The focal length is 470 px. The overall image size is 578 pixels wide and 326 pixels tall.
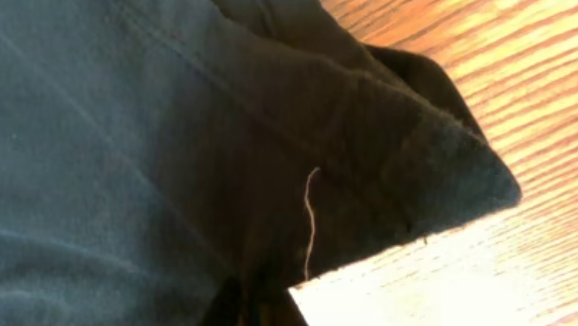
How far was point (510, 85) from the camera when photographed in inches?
7.90

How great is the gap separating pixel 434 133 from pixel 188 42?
0.104 metres

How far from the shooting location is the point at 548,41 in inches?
7.61

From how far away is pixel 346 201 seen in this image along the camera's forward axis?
0.201 m

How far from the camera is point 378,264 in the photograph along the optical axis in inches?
9.30

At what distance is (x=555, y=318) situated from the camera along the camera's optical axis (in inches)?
9.68

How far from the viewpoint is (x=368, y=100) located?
187mm

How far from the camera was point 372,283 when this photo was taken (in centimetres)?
24.1

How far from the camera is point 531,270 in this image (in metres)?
0.235

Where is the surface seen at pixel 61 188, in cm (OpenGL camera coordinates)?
(-10.4, -1.2, -20.7)

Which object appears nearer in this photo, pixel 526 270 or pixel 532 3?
pixel 532 3

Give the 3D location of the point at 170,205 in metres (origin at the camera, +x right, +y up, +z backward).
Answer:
(-0.054, -0.019, -0.210)

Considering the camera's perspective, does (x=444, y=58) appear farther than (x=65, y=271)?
No

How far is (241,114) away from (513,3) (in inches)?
4.62

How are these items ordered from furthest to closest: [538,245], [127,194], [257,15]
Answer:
[538,245], [127,194], [257,15]

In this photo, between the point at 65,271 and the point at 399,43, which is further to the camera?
the point at 65,271

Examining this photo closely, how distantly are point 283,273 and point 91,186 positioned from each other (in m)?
0.095

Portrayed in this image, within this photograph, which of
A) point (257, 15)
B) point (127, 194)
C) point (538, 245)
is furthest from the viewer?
point (538, 245)

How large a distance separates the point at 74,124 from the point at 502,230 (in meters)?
0.201

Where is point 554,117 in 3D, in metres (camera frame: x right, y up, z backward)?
(0.112, 0.020, -0.206)

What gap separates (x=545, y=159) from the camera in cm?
21.3

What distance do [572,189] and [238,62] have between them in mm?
159

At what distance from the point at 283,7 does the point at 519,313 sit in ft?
0.621
